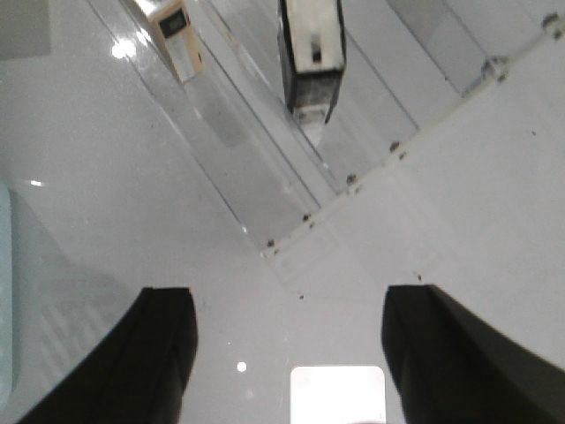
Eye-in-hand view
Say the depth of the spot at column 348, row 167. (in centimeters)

33.4 centimeters

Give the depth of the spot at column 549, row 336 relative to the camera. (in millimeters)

321 millimeters

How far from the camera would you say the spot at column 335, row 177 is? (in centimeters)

33.3 centimeters

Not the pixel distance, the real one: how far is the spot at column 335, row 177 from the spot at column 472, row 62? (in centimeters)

14.6 centimeters

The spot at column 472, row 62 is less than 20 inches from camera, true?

yes

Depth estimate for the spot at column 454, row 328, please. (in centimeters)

9.1 centimeters

